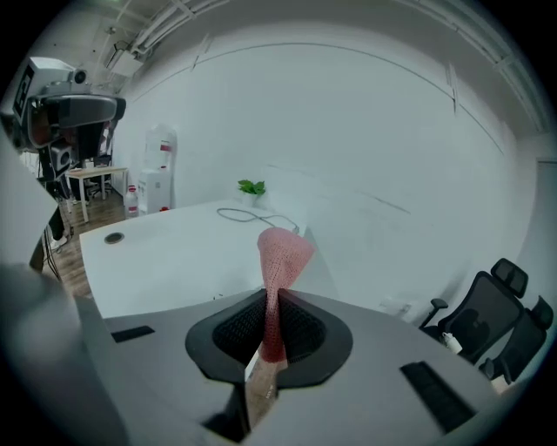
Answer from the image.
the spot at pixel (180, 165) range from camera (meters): 1.099
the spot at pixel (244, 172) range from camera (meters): 0.925
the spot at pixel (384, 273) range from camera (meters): 0.800
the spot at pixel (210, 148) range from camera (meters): 0.954
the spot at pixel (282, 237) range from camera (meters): 0.138
